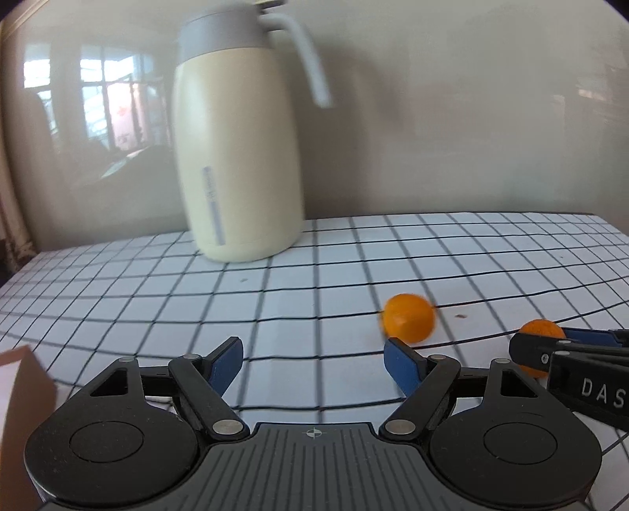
range to point (258, 97): 9.0 in
farther from lens, point (141, 480) or the cream jug at (236, 157): the cream jug at (236, 157)
range to point (431, 244): 11.9 in
